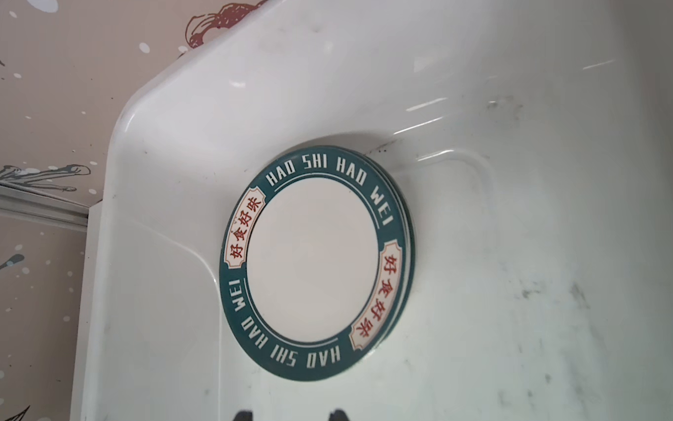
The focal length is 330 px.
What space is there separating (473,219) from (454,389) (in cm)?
11.0

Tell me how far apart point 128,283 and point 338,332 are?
0.167 metres

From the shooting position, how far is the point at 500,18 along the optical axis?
19.5 cm

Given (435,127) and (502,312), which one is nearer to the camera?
(502,312)

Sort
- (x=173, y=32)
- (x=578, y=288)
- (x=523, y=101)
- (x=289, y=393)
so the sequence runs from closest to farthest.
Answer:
1. (x=578, y=288)
2. (x=523, y=101)
3. (x=289, y=393)
4. (x=173, y=32)

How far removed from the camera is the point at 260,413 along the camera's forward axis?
0.959 feet

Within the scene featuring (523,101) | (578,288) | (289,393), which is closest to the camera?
(578,288)

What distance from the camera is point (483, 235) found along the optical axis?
246 mm

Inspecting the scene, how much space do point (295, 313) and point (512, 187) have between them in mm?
183

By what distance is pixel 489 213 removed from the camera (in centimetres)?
24.8

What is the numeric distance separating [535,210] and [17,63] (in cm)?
47.9

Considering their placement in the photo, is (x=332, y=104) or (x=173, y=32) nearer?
(x=332, y=104)

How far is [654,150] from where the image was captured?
0.721 ft

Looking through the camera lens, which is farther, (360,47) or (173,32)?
(173,32)

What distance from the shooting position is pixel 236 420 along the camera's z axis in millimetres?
82

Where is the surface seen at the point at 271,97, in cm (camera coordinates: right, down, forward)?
(-4.9, -7.7, 24.8)

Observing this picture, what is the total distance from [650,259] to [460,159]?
116mm

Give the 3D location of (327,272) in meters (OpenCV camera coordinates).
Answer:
(-0.009, 0.049, 0.273)

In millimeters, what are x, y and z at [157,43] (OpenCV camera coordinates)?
(-177, -154, 318)

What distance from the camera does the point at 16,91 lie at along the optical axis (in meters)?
0.337

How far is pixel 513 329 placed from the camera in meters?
0.224

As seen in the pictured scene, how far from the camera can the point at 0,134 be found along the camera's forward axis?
38.9cm

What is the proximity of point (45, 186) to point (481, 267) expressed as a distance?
657 mm
